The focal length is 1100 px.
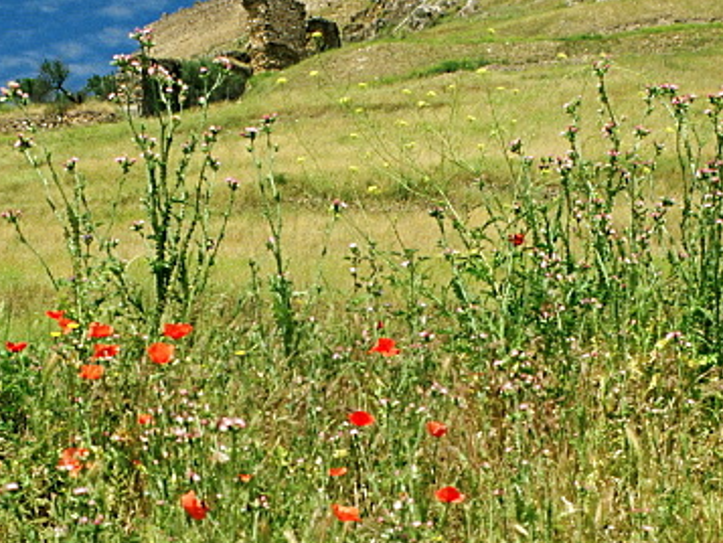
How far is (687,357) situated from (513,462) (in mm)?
1088

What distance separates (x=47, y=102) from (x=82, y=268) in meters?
31.2

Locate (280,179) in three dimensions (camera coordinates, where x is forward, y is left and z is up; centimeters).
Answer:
(1488, 110, 126)

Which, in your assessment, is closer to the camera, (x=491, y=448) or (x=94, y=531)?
(x=94, y=531)

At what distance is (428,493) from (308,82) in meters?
28.9

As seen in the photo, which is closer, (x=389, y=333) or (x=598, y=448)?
(x=598, y=448)

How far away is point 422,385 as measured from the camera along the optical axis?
13.7 feet

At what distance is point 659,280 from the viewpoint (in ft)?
16.5

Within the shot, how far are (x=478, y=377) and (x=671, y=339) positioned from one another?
847 millimetres

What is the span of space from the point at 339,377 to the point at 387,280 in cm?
121

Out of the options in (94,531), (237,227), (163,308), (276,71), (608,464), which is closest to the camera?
(94,531)

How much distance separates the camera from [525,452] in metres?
3.79

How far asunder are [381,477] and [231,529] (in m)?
0.63

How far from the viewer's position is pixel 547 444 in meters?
3.79

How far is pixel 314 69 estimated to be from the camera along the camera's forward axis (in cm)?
3397

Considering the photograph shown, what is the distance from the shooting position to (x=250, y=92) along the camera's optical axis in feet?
104

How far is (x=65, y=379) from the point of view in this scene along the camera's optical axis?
4000 mm

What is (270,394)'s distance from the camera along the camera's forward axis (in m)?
4.06

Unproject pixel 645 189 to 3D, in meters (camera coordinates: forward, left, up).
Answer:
(6.33, -1.62, 0.48)

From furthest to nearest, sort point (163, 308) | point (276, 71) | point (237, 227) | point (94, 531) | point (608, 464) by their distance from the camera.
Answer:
point (276, 71) → point (237, 227) → point (163, 308) → point (608, 464) → point (94, 531)

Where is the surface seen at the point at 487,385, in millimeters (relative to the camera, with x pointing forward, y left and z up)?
(4260, -475, -428)

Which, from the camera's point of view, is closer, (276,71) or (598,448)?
(598,448)

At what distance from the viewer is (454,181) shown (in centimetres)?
1589
